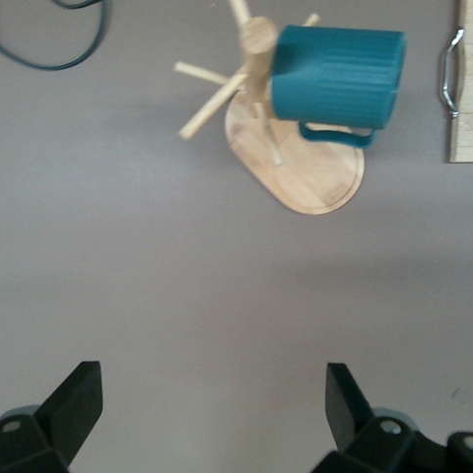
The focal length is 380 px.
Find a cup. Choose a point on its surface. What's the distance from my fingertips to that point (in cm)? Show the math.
Where the fingertips would meet: pixel (213, 385), depth ~ 16.4 cm
Cup: pixel (336, 76), depth ~ 29.9 cm
Forward = object depth - fingertip depth = 29.9 - 16.4 = 13.5 cm
Right of the fingertips ~ 8.8 cm
Down from the fingertips ~ -19.2 cm
Distance = sqrt(forward**2 + right**2 + down**2) = sqrt(13.5**2 + 8.8**2 + (-19.2)**2) = 25.1 cm
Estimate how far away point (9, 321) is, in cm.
60.8
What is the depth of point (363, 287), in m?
0.58
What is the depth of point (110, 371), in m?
0.62
